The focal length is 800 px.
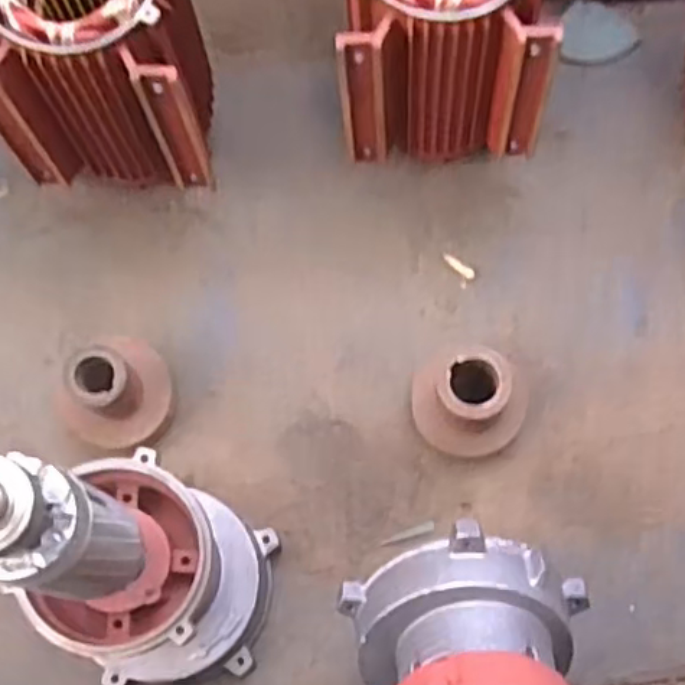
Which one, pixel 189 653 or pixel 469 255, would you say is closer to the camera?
pixel 189 653

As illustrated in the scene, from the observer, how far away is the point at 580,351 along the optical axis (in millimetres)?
857

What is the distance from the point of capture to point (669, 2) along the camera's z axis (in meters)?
1.028

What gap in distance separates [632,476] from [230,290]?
0.471 metres

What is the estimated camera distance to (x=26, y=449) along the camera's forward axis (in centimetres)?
84.3

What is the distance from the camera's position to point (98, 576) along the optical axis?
1.952ft

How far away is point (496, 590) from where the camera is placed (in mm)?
609

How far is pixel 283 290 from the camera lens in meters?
0.897

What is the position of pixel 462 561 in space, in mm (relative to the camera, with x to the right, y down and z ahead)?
(98, 178, 625)

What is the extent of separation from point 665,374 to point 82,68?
0.632 meters

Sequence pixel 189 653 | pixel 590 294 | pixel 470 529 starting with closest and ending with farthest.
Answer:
1. pixel 470 529
2. pixel 189 653
3. pixel 590 294

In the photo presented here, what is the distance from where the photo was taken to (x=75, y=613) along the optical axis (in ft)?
2.211

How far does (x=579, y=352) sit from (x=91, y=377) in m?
0.498

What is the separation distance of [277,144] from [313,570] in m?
0.480

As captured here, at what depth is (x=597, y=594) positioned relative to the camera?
0.760 m

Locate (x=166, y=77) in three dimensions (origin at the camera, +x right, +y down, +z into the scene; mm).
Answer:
(-151, -221, 785)

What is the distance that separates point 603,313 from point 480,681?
1.524 feet

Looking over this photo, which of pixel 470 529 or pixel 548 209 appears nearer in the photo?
pixel 470 529

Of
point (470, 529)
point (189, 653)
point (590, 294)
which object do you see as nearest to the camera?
point (470, 529)

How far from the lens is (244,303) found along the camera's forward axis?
897 millimetres

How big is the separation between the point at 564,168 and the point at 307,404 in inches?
15.12

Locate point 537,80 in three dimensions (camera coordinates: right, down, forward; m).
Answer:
(0.185, -0.235, 0.812)
